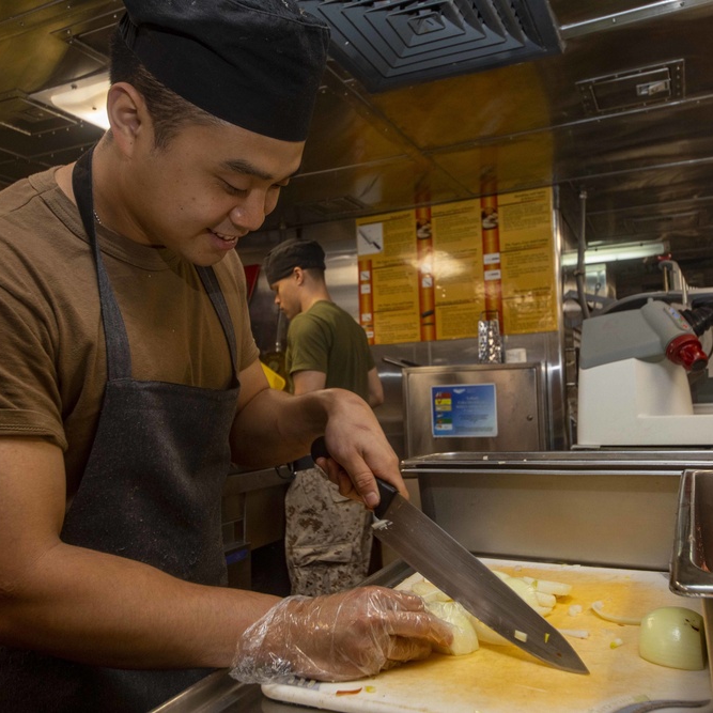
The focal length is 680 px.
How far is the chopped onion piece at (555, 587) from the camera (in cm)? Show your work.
Endpoints: (533, 584), (570, 592)
True size ≈ 7.0 cm
Size in the image = √((570 - 533)² + (592 - 584)²) = 38 px
Depth = focal length × true size / size in the image = 680 × 7.0 / 38 = 125.3 cm
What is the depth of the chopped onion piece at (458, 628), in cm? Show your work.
Endpoints: (441, 601), (468, 654)
True size ≈ 9.1 cm
Size in the image = √((468 - 441)² + (654 - 601)²) = 59 px
Depth = focal length × true size / size in the image = 680 × 9.1 / 59 = 104.9 cm
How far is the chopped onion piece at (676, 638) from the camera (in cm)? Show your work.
Endpoints: (638, 638), (704, 638)
True size ≈ 9.5 cm
Size in the image = 704 - 638 = 66 px
Depth = focal length × true size / size in the image = 680 × 9.5 / 66 = 97.9 cm
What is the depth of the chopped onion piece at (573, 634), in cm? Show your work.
Endpoints: (558, 631), (589, 634)
True size ≈ 4.9 cm
Size in the image = √((589 - 558)² + (634 - 631)²) = 31 px
Depth = focal length × true size / size in the image = 680 × 4.9 / 31 = 107.5 cm
